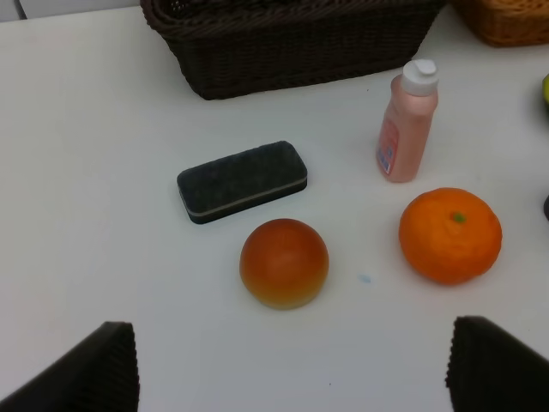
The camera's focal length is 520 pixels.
[request] Which side of the orange near [450, 236] would I tap, left or right as seen in the image, to move it closer to the fruit near [283, 262]?
[reply] right
[request] Is this statement false or true: the orange near [450, 236] is not to the left of the fruit near [283, 262]?
[reply] true
